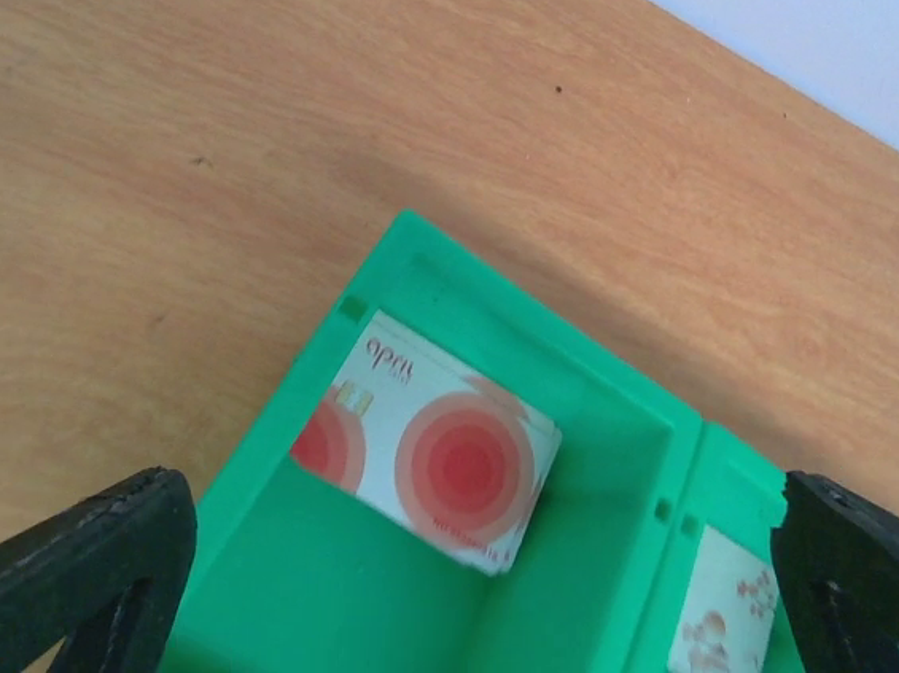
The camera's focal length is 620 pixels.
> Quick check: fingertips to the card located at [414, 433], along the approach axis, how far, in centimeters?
10.3 cm or so.
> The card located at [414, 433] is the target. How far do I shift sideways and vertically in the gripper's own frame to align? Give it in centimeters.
Move the gripper 2.5 cm to the left and 7.0 cm down.
